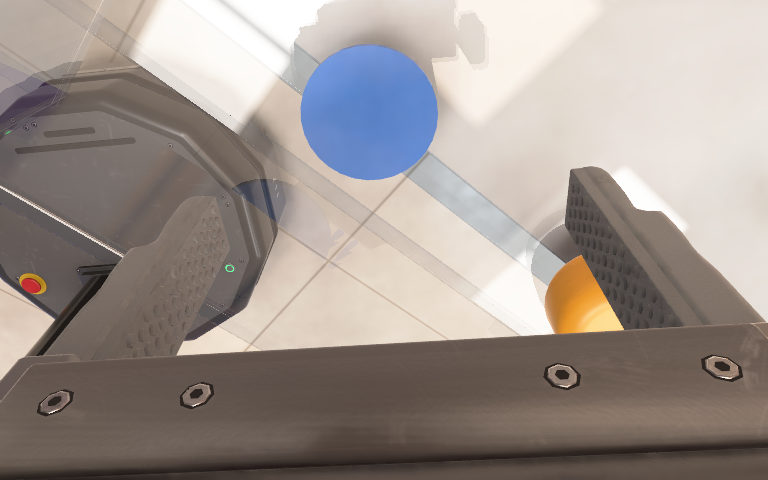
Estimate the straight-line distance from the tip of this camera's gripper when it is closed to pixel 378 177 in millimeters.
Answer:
103

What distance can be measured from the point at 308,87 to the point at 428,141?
0.063 m

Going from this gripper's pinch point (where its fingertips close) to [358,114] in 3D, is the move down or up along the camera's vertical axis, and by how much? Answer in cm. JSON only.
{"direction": "up", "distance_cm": 5.1}

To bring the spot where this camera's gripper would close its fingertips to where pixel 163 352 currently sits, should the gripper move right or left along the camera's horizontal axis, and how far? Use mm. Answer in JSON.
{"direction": "left", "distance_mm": 54}

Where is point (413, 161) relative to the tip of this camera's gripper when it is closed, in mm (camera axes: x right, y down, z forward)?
(12, -30, 96)

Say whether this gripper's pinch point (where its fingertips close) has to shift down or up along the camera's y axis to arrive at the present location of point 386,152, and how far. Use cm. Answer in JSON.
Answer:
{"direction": "up", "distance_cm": 3.4}

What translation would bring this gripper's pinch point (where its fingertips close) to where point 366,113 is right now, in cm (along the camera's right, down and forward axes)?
(-1.1, -5.1, 8.3)

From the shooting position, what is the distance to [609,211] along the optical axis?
0.430 feet

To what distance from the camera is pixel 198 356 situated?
79 mm

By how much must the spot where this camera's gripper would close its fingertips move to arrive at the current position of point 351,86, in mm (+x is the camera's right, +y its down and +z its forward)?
(-18, -62, 77)

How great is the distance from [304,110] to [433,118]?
0.062 metres

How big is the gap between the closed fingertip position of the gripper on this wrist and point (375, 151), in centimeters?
10.0

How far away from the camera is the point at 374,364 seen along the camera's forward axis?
2.93 inches

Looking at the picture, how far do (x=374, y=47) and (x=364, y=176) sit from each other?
63mm

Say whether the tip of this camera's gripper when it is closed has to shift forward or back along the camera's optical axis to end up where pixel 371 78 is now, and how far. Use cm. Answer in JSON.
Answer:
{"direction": "forward", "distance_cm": 7.5}

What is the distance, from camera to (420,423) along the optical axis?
0.065 metres

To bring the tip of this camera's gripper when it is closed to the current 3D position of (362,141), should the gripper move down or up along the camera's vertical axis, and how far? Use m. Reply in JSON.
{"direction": "up", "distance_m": 0.039}

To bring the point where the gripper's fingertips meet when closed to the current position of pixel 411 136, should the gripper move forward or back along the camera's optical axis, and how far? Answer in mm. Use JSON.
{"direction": "forward", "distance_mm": 89}

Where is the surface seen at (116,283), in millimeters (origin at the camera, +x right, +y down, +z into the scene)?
(-63, 10, 122)

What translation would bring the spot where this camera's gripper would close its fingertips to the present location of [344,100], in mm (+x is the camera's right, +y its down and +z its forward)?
(-21, -56, 80)
